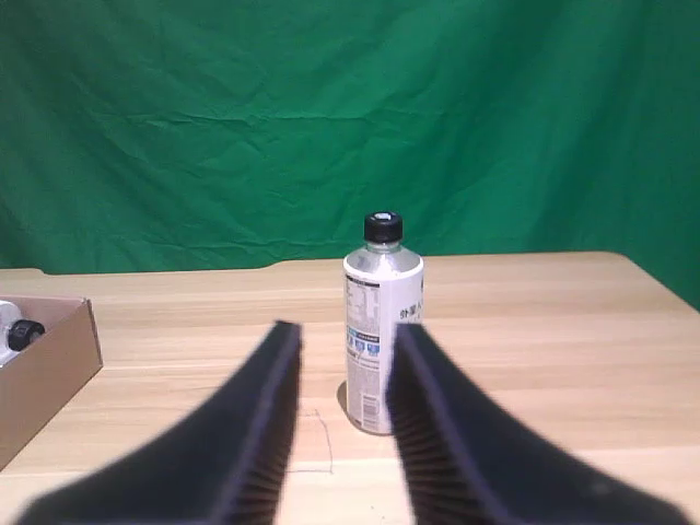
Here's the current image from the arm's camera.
- distance camera the spot at [687, 267]
Options: 100 centimeters | 202 centimeters
- 100 centimeters
- Hey, which is nearer the camera, the spot at [490, 292] or the spot at [698, 351]?
Options: the spot at [698, 351] | the spot at [490, 292]
- the spot at [698, 351]
- quick q: the spot at [429, 385] farther from cam than the spot at [663, 458]?
Options: No | Yes
- No
